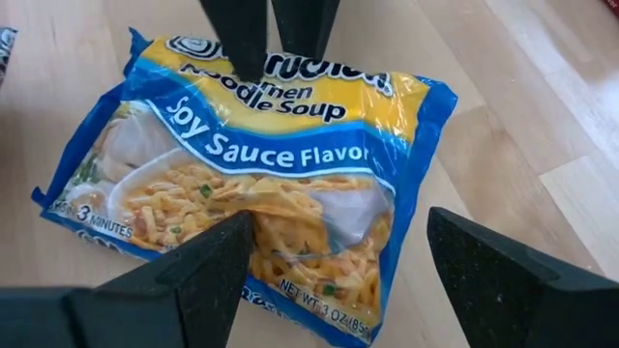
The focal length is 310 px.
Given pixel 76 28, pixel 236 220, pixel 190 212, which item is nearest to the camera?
pixel 236 220

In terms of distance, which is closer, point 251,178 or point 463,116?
point 251,178

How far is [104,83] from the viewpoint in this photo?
163 mm

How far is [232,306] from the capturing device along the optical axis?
86 mm

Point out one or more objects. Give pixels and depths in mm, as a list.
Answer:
- blue-and-yellow soy-sauce noodle packet (261, 184): 110 mm
- brand name (289, 74): 127 mm

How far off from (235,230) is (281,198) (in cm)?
2.3

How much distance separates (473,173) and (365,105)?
0.082 metres

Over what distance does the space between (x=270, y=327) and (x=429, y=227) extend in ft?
0.246

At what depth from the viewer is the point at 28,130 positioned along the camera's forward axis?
0.491ft

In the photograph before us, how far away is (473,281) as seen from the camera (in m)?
0.081

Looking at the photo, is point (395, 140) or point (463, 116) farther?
point (463, 116)

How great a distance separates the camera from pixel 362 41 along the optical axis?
191 mm

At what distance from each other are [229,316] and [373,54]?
16.3 centimetres

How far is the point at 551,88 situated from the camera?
0.628 ft

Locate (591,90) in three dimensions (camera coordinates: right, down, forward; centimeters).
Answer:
(17.5, -5.2, 19.4)

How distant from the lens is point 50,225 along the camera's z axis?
0.440 feet

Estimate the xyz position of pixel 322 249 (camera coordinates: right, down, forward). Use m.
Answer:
(0.004, 0.026, 0.106)

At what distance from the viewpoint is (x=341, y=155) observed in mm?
113
